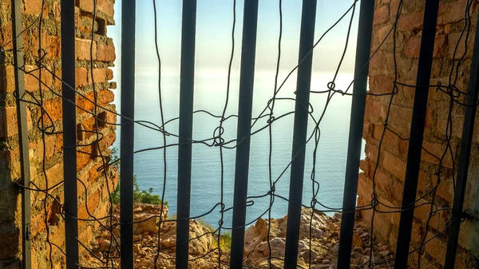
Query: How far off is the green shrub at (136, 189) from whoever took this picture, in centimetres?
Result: 490.4 centimetres.
